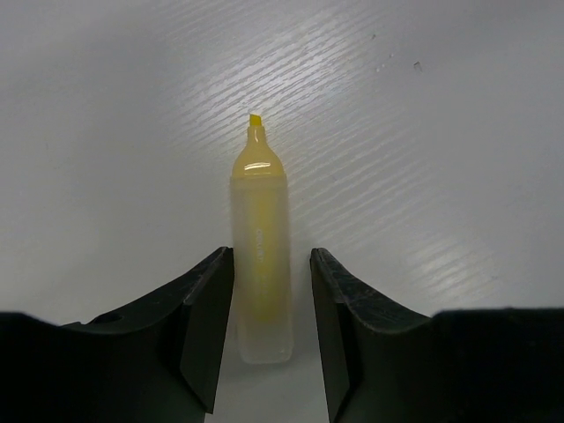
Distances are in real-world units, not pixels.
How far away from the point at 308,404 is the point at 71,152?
15.2 cm

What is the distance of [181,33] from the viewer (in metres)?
0.146

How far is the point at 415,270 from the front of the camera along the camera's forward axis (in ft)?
0.503

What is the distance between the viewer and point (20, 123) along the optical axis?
0.477ft

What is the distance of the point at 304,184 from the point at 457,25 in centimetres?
9.7

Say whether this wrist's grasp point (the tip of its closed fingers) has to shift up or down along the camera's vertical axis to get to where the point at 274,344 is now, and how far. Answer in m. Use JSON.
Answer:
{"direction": "down", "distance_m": 0.039}

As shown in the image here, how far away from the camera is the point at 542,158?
0.504 feet

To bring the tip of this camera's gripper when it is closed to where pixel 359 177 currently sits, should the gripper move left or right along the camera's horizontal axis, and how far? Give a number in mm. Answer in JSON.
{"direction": "right", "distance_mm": 38}

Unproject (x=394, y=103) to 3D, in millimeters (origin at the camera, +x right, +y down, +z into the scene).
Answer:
(48, -49, 150)

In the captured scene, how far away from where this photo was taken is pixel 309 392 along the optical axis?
6.05 inches

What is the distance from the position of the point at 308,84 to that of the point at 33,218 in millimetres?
132

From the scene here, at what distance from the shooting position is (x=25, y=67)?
0.144 m

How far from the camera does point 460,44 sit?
150mm

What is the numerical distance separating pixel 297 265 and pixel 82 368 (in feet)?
0.363

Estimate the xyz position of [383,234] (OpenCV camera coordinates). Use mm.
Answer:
(44, 8, 152)

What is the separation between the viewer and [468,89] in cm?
15.1

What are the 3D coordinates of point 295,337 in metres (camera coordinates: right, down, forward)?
(0.005, 0.053, 0.152)

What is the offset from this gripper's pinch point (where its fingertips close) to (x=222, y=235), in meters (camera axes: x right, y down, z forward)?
(-0.021, -0.008, 0.000)

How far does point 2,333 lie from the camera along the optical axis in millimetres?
34

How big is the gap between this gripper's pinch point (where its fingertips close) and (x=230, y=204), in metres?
0.028

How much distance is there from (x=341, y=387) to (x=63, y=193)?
13.8 cm

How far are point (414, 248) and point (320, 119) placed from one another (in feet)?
0.231
